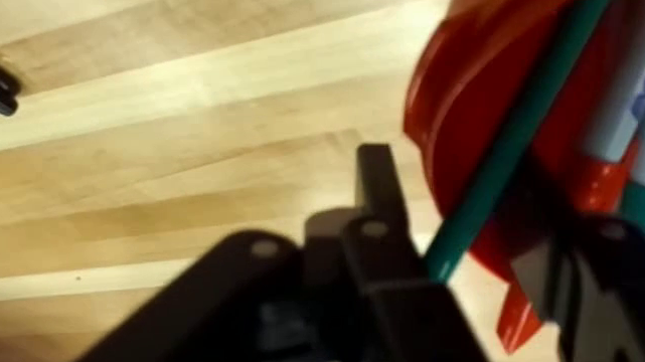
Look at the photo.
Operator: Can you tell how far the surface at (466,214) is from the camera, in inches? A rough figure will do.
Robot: 6 inches.
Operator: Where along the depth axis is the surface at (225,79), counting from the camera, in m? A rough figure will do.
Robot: 0.26 metres.
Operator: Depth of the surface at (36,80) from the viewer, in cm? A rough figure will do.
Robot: 27 centimetres.
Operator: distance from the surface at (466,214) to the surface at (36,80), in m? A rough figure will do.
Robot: 0.19 metres.
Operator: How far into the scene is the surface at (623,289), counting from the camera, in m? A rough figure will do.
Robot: 0.11 metres.
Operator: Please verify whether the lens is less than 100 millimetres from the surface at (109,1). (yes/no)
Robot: No.
